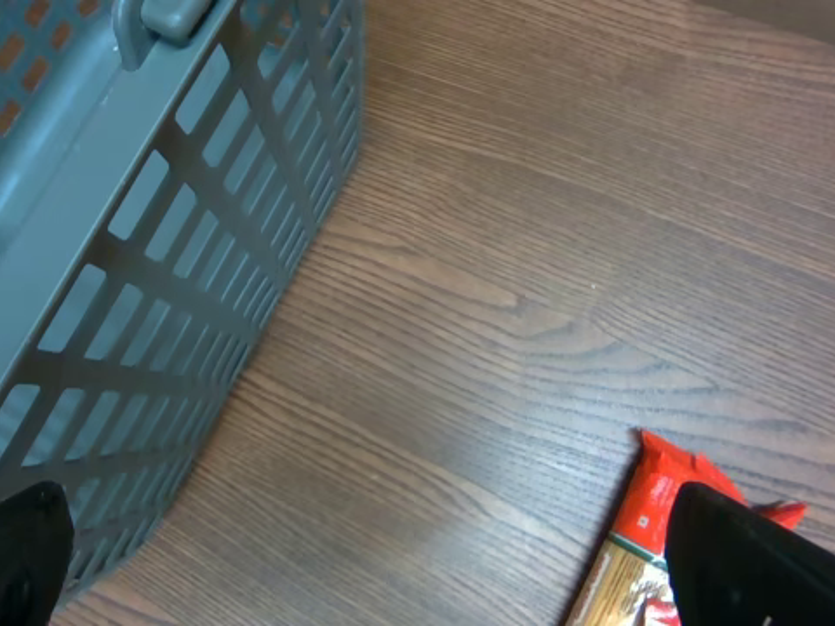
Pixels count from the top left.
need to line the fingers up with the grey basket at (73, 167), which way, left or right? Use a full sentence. To center on the grey basket at (73, 167), the arm must translate left.
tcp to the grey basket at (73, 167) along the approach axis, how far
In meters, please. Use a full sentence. The grey basket at (73, 167) lies ahead of the gripper tips, along the gripper axis, by 0.048 m.
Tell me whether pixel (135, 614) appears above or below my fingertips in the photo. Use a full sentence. Pixel (135, 614) appears below the fingertips in the photo.
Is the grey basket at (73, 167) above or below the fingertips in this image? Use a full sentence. In the image, the grey basket at (73, 167) is above the fingertips.
